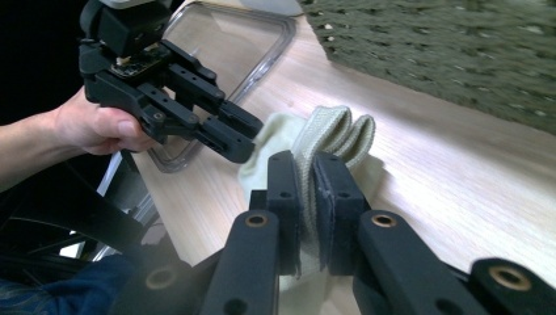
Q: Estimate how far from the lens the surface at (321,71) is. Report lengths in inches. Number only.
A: 9.3
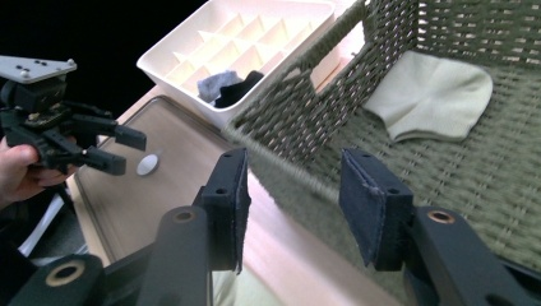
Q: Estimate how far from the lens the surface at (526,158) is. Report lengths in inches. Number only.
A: 8.5
